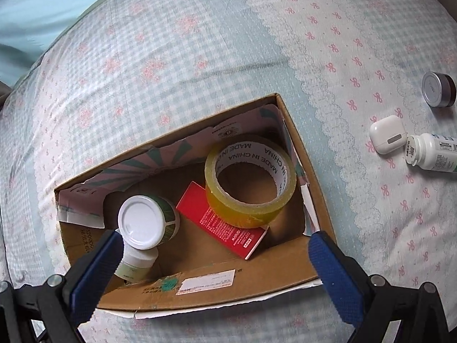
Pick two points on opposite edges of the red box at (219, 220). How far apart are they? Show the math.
Actual span ≈ 10.4 cm
Endpoints: (182, 196), (257, 245)
Apparent span = sqrt((257 - 182)^2 + (245 - 196)^2) = 90 px
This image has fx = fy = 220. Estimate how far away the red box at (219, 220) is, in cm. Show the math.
Distance from the camera = focal length * actual span / apparent span = 220 * 10.4 / 90 = 25.4 cm
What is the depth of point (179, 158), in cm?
26.0
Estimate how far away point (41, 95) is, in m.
0.454
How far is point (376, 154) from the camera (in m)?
0.230
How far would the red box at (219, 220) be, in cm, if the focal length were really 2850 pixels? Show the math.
Distance from the camera = focal length * actual span / apparent span = 2850 * 10.4 / 90 = 329.3 cm
